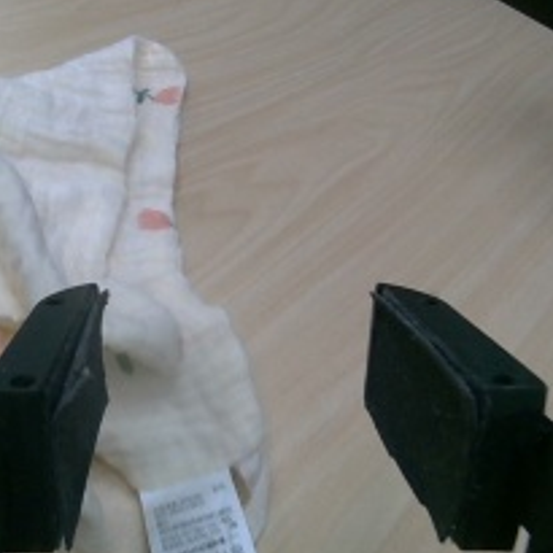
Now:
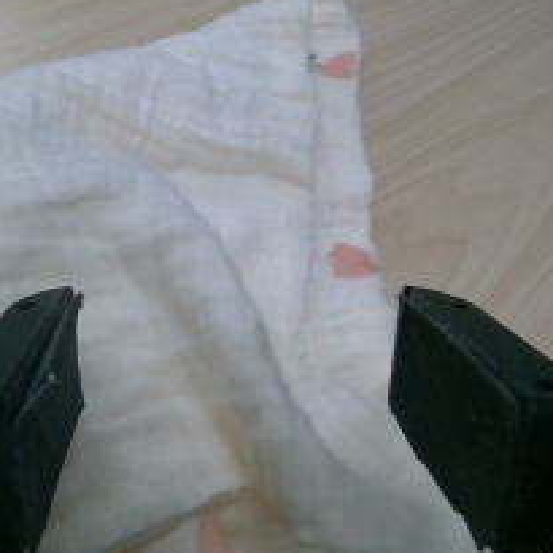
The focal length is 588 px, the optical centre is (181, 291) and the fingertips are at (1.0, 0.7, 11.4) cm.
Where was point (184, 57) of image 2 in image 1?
[34, 84]
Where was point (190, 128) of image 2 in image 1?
[30, 127]
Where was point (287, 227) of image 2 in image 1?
[101, 195]
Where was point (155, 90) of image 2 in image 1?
[6, 102]
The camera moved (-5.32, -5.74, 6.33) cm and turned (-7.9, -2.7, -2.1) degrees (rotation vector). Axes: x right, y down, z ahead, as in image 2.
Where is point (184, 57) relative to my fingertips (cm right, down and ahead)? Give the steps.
Same point in image 1: (34, 84)
Lens distortion: small
Without the rotation = (34, 84) rotated by (7.9, 2.7, 2.1) degrees = (65, -15)
Parallax in x = 65 - 184 = -119 px
Pixels from centre = 65 - 181 = -116 px
Depth = (focal length × move right - pixels from centre × move ahead) / parallax = (588 × (-5.32) - (-116) × 6.33) / (-119) = (-3128.16 - (-734.28)) / (-119) = -2393.88 / (-119) = 20.1 cm
Right of the camera = (x - centre x) × depth / focal length = (184 - 181) × 20.1 / 588 = 0.1 cm
Down from the camera = (y - centre y) × depth / focal length = (57 - 291) × 20.1 / 588 = -8.0 cm
Offset = (right, down, depth) - fingertips = (0.1, -8.0, 20.1) - (1.0, 0.7, 11.4) = (-0.9, -8.7, 8.7) cm
Would closing now pinch that exact spot? no
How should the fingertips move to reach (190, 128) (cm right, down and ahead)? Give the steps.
Same point in image 1: (30, 127)
Lens distortion: small
Without the rotation = (30, 127) rotated by (7.9, 2.7, 2.1) degrees = (60, 33)
Parallax in x = 60 - 190 = -130 px
Pixels from centre = 60 - 181 = -121 px
Depth = (focal length × move right - pixels from centre × move ahead) / parallax = (588 × (-5.32) - (-121) × 6.33) / (-130) = (-3128.16 - (-765.93)) / (-130) = -2362.23 / (-130) = 18.2 cm
Right of the camera = (x - centre x) × depth / focal length = (190 - 181) × 18.2 / 588 = 0.3 cm
Down from the camera = (y - centre y) × depth / focal length = (128 - 291) × 18.2 / 588 = -5.0 cm
Offset = (right, down, depth) - fingertips = (0.3, -5.0, 18.2) - (1.0, 0.7, 11.4) = (-0.7, -5.7, 6.8) cm
Would closing now pinch that exact spot? no
